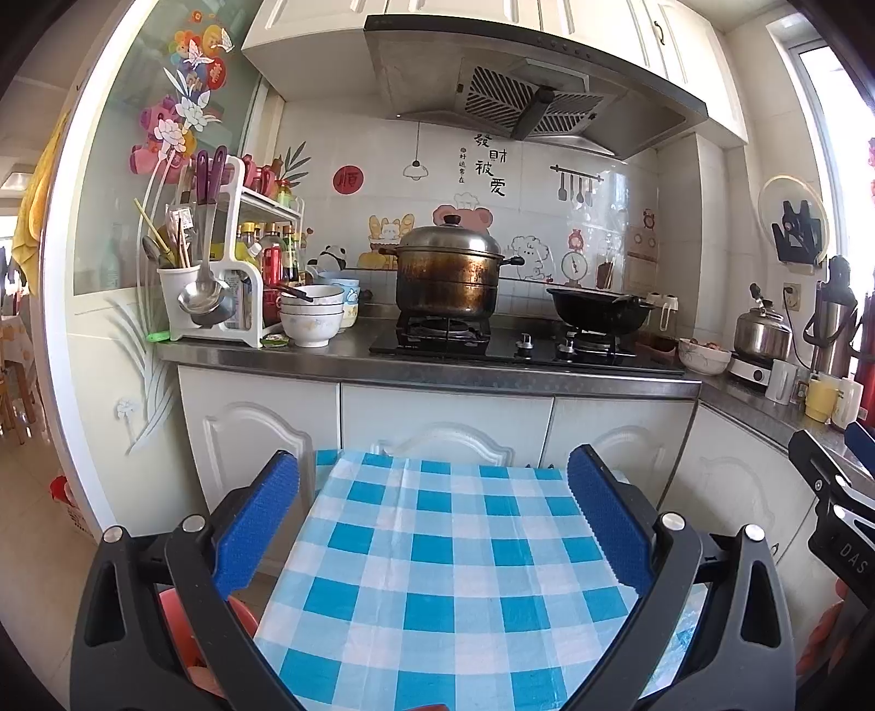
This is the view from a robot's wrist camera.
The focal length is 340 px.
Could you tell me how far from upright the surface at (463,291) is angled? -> 2°.
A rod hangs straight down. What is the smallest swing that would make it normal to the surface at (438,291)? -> 87°.
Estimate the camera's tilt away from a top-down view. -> 76°.
